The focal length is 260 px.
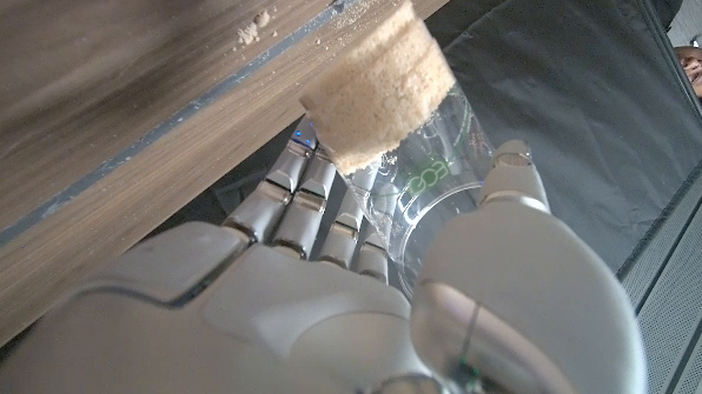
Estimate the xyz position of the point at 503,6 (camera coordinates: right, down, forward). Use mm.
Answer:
(396, -455, 664)

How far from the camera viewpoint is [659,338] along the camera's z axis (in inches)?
45.27

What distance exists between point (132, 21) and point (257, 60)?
0.366ft

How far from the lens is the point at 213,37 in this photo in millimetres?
166

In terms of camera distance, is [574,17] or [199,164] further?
[574,17]

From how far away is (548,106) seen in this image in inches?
26.92

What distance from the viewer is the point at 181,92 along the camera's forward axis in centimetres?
19.0

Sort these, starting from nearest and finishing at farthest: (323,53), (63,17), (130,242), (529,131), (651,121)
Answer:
(63,17), (323,53), (130,242), (529,131), (651,121)

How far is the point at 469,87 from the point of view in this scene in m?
0.62

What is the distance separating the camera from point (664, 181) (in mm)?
796

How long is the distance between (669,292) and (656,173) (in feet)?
3.30

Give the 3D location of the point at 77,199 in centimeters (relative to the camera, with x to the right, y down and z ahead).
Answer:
(-20.7, 0.2, 20.9)

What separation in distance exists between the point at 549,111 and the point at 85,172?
2.937 feet

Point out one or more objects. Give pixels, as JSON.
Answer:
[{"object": "tan sugar", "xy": [376, 85]}]

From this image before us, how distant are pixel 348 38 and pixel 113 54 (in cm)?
26.6

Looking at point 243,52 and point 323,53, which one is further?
point 323,53

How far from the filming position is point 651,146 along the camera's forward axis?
78.3 cm

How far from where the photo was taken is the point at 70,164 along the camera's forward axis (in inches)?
6.76
